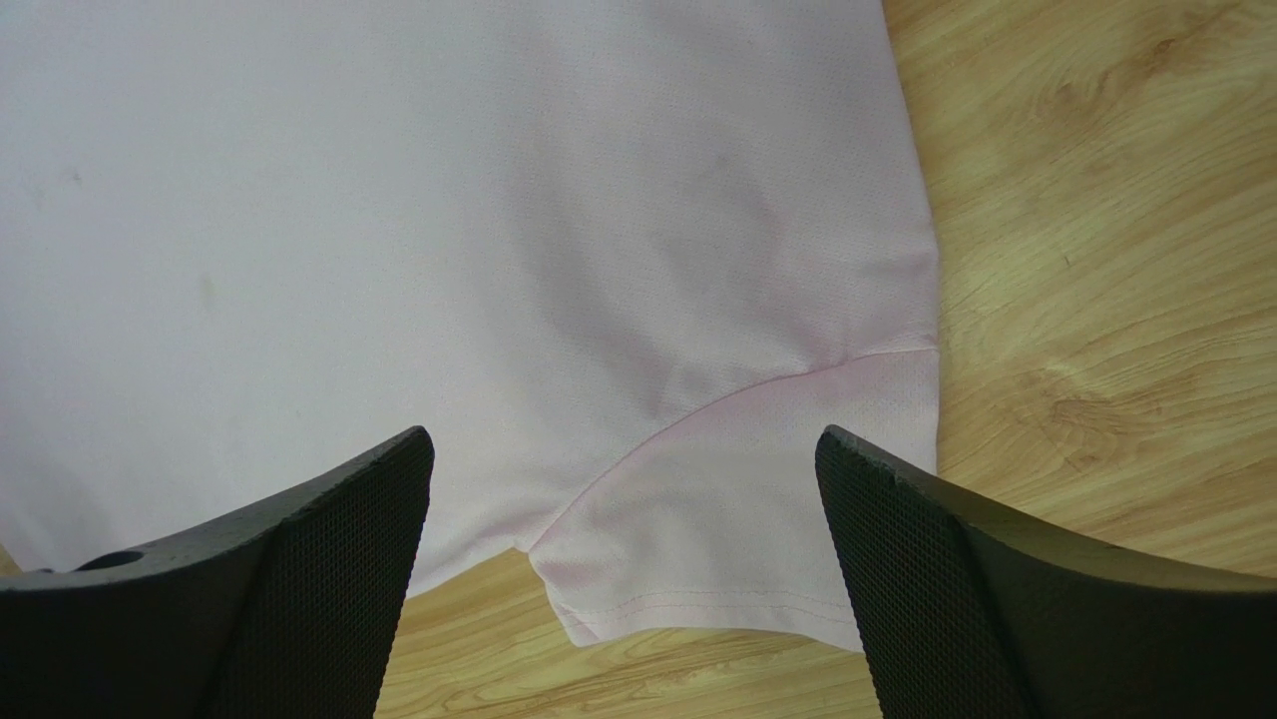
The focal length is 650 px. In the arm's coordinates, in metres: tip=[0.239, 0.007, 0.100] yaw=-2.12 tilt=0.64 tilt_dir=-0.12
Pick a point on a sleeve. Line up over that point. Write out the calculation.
Sleeve: at (750, 509)
Spot straight below the gripper: (705, 333)
Error right in the image ≈ 0.019 m
Error up in the image ≈ -0.069 m
Image right, in the arm's axes = (cos(yaw), sin(yaw)) = (cos(-2.12), sin(-2.12)) = (-0.522, -0.853)
Image up, in the arm's axes = (-sin(yaw), cos(yaw)) = (0.853, -0.522)
Move = error right * image right + error up * image up = 0.019 * (-0.522, -0.853) + (-0.069) * (0.853, -0.522) = (-0.069, 0.020) m
Goal = tip + move = (0.239, 0.007) + (-0.069, 0.020) = (0.170, 0.027) m
Distance to move = sqrt((-0.069)^2 + 0.020^2) = 0.072 m
Lined up to begin with (within 0.02 m)? 0.072 >= 0.02, so no
